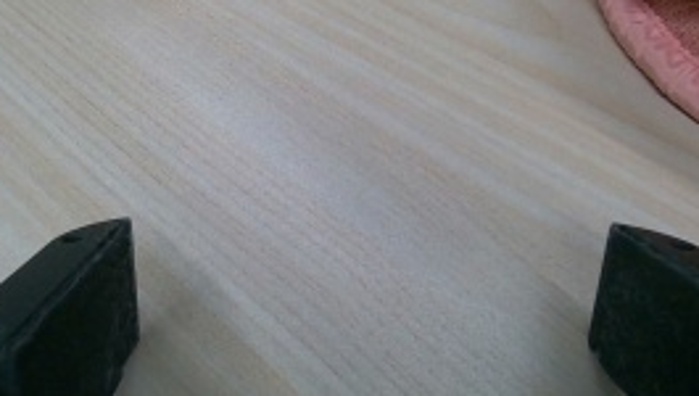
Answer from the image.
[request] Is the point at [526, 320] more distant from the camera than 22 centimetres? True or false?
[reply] False
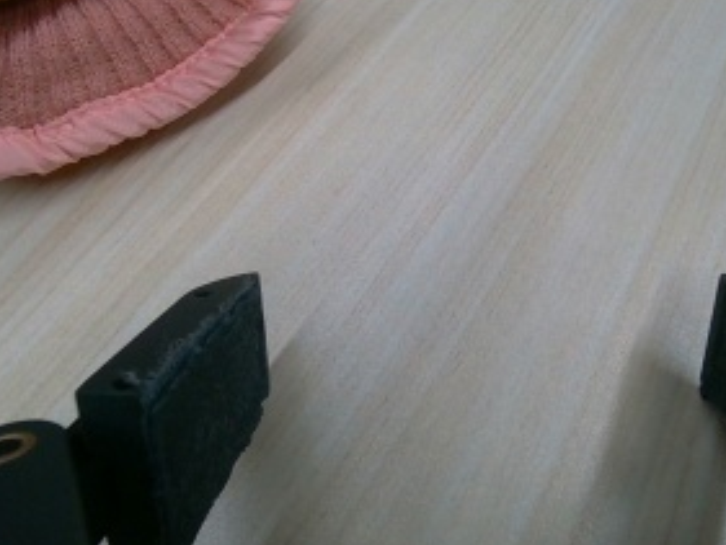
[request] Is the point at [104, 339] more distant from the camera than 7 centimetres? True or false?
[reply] True
